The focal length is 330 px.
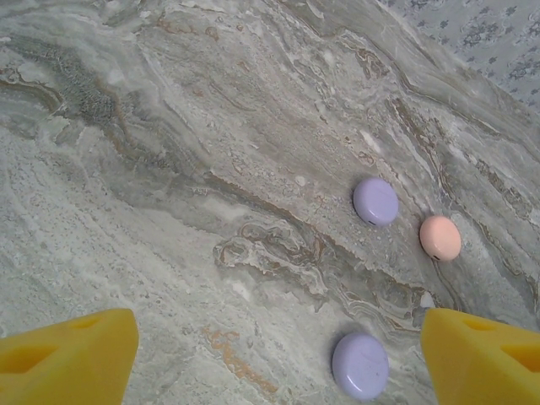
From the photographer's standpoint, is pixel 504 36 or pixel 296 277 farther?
pixel 504 36

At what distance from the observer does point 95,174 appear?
0.750ft

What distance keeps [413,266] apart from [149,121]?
0.935ft

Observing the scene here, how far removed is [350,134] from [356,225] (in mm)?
102

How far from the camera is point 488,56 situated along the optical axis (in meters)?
0.53

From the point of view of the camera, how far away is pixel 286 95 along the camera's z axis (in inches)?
13.05

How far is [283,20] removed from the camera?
36.5 cm

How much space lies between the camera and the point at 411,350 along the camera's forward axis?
30.3 centimetres

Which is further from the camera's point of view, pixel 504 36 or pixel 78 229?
pixel 504 36

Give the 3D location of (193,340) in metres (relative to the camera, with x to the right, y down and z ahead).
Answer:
(-0.051, 0.093, 0.224)

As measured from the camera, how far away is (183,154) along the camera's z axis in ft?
0.86

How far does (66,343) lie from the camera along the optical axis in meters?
0.07

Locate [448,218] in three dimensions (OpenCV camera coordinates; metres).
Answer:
(0.211, 0.019, 0.386)

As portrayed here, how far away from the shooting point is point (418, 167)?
1.279ft

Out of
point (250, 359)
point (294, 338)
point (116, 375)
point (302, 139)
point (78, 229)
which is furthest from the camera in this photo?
point (302, 139)

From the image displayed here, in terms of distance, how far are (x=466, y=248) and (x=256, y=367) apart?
0.29 metres

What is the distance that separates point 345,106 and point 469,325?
324mm

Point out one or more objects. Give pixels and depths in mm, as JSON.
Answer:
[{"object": "pink case", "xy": [440, 237], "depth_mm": 340}]
